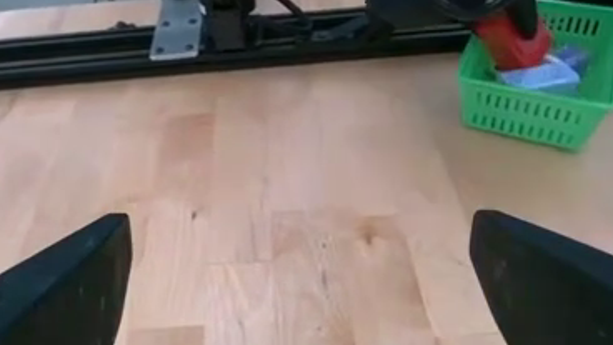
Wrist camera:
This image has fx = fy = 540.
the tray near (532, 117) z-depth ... 43.8 centimeters
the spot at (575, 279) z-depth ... 8.3 centimeters
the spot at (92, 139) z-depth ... 47.7 centimeters
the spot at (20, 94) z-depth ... 53.0 centimeters
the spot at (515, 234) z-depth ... 9.7 centimeters
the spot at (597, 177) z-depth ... 43.0 centimeters
